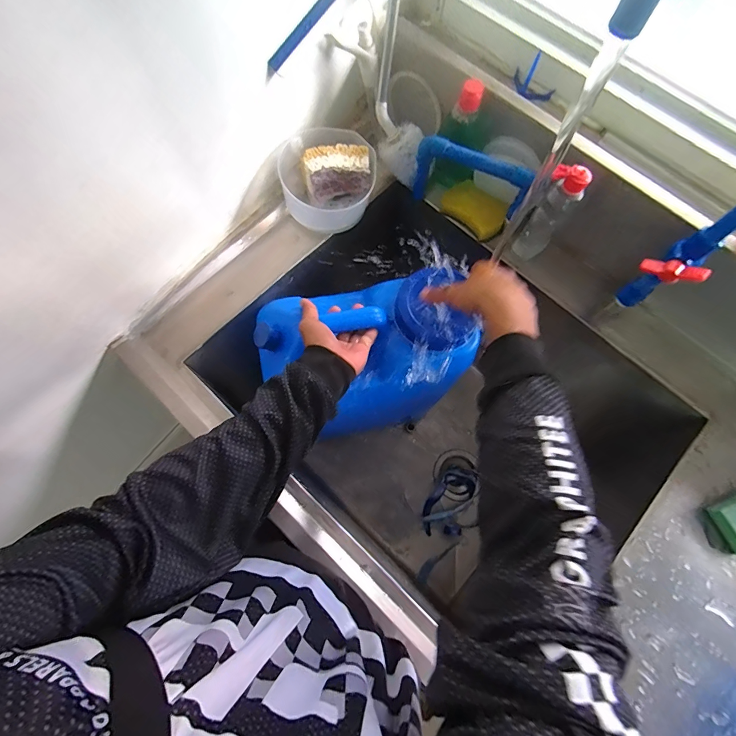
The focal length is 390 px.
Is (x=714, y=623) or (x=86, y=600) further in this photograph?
(x=714, y=623)

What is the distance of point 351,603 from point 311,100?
25.59 inches

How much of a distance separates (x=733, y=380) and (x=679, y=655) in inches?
15.10

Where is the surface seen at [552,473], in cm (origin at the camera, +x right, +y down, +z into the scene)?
(13.1, 7.5, 27.6)

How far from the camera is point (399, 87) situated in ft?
2.026

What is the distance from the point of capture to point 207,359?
0.571 meters

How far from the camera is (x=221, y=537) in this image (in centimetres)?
34.7

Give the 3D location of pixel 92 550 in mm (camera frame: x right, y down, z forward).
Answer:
(-191, 127, 269)

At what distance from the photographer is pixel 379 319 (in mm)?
539

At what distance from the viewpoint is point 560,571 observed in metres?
0.240

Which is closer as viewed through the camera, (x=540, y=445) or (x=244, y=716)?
(x=244, y=716)

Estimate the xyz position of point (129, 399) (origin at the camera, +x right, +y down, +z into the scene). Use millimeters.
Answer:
(-372, 50, 608)

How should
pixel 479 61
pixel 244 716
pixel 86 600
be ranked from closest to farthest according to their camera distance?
pixel 244 716
pixel 86 600
pixel 479 61

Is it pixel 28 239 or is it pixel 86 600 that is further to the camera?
pixel 28 239

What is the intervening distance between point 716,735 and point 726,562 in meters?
0.189

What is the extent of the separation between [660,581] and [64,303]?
31.37 inches

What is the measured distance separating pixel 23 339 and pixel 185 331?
178mm

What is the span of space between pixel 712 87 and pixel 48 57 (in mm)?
692

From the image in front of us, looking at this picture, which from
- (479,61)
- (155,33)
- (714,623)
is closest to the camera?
(155,33)

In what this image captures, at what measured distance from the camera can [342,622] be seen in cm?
35.4

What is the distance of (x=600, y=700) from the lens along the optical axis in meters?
0.185

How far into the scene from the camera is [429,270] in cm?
55.6

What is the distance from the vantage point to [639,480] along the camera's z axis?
0.567 m
